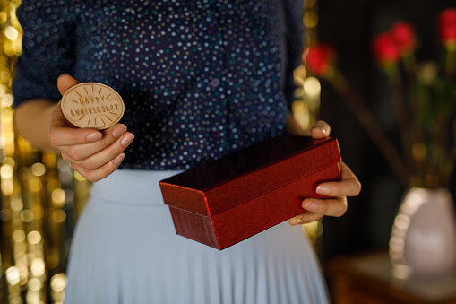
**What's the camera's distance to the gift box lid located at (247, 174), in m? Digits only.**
0.636

